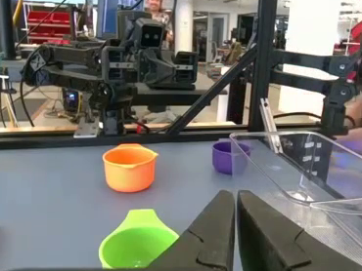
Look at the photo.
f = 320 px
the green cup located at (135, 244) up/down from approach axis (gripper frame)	down: 157 millimeters
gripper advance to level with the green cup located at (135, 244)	184 millimeters
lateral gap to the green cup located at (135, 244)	left: 86 millimeters
